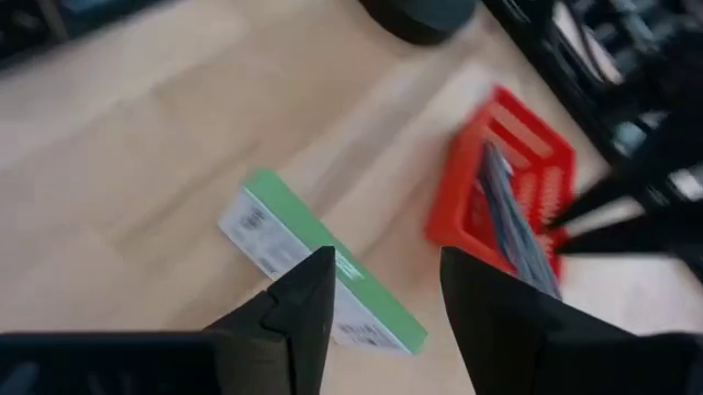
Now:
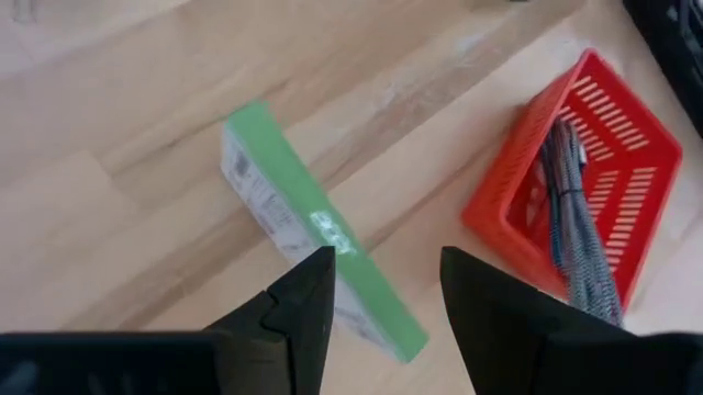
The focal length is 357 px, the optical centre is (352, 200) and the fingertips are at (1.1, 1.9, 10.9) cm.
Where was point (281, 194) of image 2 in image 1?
[299, 239]
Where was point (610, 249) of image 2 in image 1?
[541, 239]
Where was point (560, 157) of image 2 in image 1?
[492, 171]
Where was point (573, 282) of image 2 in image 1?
[521, 270]
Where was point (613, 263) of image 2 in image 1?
[546, 251]
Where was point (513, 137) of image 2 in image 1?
[452, 160]
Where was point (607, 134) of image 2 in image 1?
[521, 147]
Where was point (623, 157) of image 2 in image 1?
[535, 163]
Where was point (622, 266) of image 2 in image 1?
[553, 252]
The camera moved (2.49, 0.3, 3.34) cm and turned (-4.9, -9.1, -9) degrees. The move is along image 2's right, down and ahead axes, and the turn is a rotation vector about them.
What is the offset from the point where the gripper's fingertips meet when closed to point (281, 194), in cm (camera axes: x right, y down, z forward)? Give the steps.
Match in image 1: (299, 239)
Lens distortion: small
Without the rotation = (299, 239) rotated by (4.9, 9.1, 9) degrees = (353, 204)
Shift in x = 353 - 281 = 72 px
Pixels from centre = 353 - 352 = 1 px
Depth = (focal length · move right - pixels from centre · move ahead) / shift = (357 · 2.49 - 1 · 3.34) / 72 = (888.93 - 3.34) / 72 = 885.59 / 72 = 12.3 cm
Right of the camera = (x - centre x) · depth / focal length = (281 - 352) · 12.3 / 357 = -2.4 cm
Down from the camera = (y - centre y) · depth / focal length = (194 - 200) · 12.3 / 357 = -0.2 cm
Offset = (right, down, depth) - fingertips = (-2.4, -0.2, 12.3) - (1.1, 1.9, 10.9) = (-3.5, -2.1, 1.4) cm
Between the fingers? no
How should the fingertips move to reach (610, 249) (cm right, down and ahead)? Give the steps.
Match in image 1: (541, 239)
Lens distortion: small
Without the rotation = (541, 239) rotated by (4.9, 9.1, 9) degrees = (611, 247)
Shift in y = 247 - 249 = -2 px, too small to triangulate
Depth ≈ 24.6 cm
Right of the camera ≈ 18.0 cm
Down from the camera ≈ 3.5 cm
Offset = (right, down, depth) - fingertips = (18.0, 3.5, 24.6) - (1.1, 1.9, 10.9) = (16.9, 1.6, 13.7) cm
Between the fingers? no
